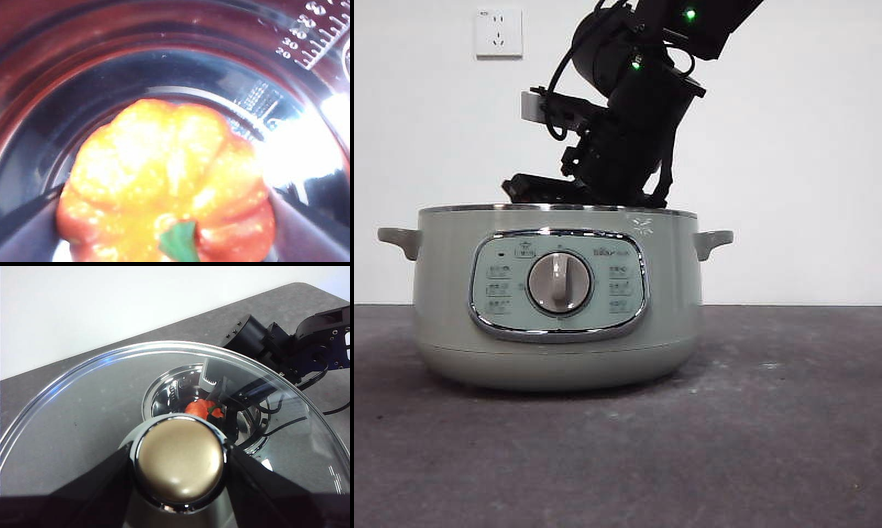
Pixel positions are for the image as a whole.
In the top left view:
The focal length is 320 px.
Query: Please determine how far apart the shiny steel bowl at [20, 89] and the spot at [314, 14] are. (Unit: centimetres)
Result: Estimated: 13.6 centimetres.
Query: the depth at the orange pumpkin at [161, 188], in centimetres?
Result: Somewhere near 10.6 centimetres.
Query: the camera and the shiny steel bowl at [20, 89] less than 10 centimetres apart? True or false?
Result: False.
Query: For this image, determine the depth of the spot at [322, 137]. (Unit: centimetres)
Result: About 16.4 centimetres.
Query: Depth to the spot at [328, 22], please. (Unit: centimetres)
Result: Estimated at 13.3 centimetres.
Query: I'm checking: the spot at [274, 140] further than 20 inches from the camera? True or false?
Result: False.
